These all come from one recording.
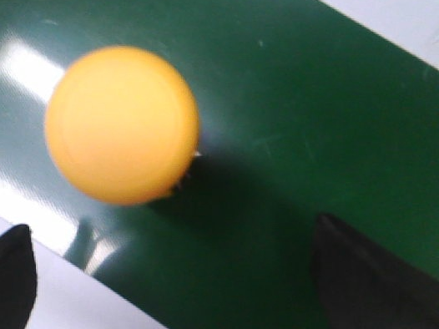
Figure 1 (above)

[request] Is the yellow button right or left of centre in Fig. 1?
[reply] left
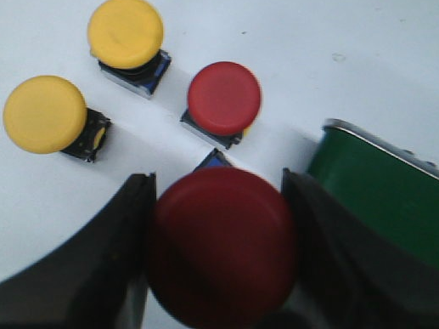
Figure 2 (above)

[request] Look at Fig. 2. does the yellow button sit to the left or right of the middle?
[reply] left
